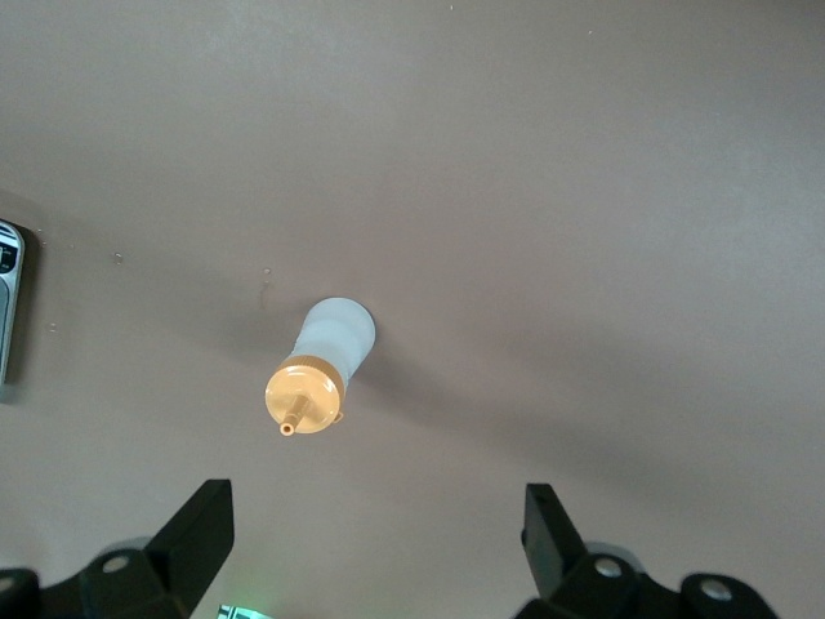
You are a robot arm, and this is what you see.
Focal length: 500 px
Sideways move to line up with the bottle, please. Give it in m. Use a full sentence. The side-to-side move that centers the gripper on the bottle is 0.062 meters left.
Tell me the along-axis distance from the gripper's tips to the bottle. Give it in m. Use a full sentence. The fingertips would come level with the bottle after a forward move of 0.180 meters.
